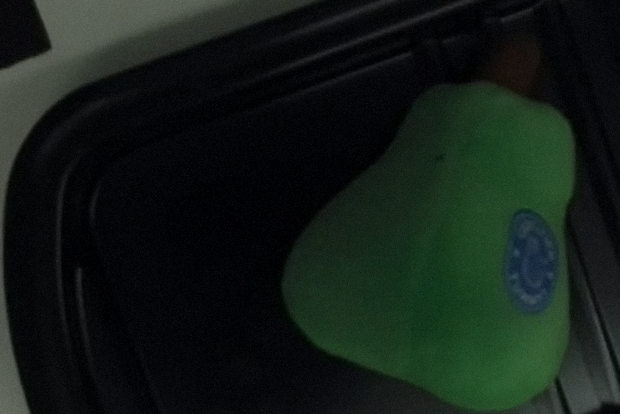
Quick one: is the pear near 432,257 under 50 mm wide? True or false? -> false
